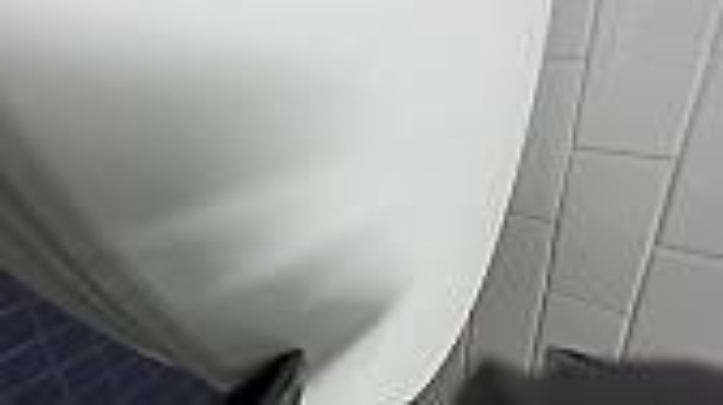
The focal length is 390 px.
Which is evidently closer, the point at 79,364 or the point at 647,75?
the point at 647,75

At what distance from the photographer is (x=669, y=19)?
0.996 feet

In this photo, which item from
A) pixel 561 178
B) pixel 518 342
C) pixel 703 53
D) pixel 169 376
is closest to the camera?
pixel 703 53

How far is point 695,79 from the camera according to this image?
31.0 centimetres

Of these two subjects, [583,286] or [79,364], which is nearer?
[583,286]

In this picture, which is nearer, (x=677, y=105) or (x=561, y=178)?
(x=677, y=105)

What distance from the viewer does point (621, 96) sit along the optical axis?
338mm

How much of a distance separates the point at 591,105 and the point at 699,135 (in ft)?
0.277

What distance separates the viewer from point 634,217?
14.17 inches

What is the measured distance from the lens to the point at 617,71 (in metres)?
0.335

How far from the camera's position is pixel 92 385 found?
51.6 centimetres

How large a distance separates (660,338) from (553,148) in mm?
215

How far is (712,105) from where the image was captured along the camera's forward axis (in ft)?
1.014

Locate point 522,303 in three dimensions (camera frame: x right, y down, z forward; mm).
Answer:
(192, 103, 443)

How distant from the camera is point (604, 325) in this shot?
0.402 metres

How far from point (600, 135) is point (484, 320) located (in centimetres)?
24.7

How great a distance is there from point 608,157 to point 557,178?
0.157 feet

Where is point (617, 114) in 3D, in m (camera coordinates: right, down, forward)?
(0.235, -0.090, 0.344)

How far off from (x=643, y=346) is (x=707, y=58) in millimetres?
272

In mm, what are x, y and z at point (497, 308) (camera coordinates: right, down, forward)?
(169, 113, 462)

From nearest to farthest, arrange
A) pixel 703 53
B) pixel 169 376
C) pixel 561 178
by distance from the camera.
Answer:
pixel 703 53 → pixel 561 178 → pixel 169 376

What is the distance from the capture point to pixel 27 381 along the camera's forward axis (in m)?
0.457

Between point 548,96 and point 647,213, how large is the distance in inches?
5.54
